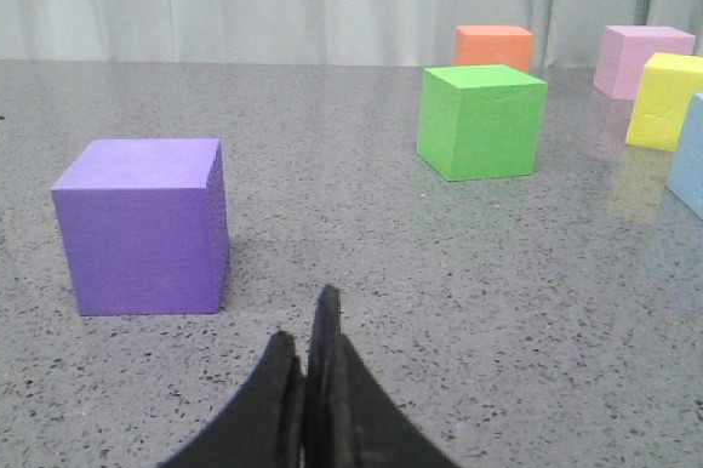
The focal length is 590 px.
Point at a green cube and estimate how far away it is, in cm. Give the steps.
Location: (480, 110)
Opposite edges: (419, 117), (540, 127)
Apparent size = sqrt((540 - 419)^2 + (127 - 117)^2) = 121 px
True size ≈ 8.2 cm
Distance = focal length * true size / apparent size = 590 * 8.2 / 121 = 40.0 cm
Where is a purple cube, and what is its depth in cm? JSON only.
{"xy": [138, 201], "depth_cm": 23.3}
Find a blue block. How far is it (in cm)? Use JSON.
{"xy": [685, 180], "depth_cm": 36.3}
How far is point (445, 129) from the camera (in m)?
0.392
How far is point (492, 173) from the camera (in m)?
0.397
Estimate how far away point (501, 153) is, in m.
0.391
